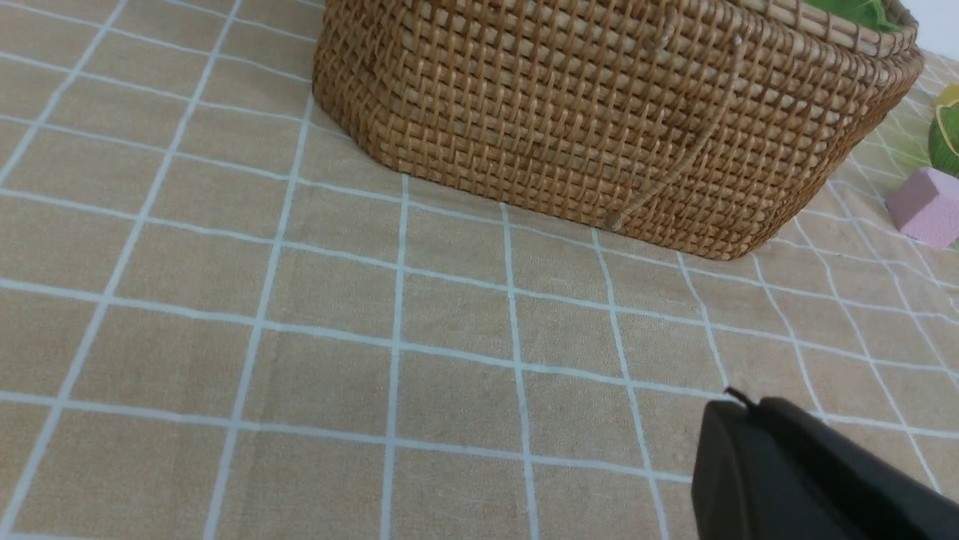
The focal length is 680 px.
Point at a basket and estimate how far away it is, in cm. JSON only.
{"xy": [599, 127], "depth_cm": 28.4}
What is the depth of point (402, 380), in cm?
24.1
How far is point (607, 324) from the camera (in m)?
0.300
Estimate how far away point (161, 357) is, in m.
0.216
